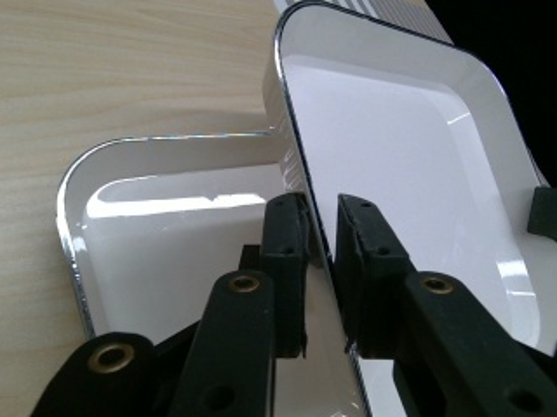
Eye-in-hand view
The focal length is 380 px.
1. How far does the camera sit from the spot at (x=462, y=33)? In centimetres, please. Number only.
50.2
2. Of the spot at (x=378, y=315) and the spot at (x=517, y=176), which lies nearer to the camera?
spot at (x=378, y=315)
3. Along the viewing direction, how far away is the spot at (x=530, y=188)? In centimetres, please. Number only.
18.6
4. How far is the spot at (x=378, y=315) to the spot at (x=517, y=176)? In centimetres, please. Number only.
15.6
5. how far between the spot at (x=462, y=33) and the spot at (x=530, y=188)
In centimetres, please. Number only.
40.8
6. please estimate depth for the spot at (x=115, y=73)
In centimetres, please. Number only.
19.6
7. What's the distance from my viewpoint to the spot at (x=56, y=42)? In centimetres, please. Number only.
18.7
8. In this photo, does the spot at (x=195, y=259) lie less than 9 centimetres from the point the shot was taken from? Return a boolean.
False
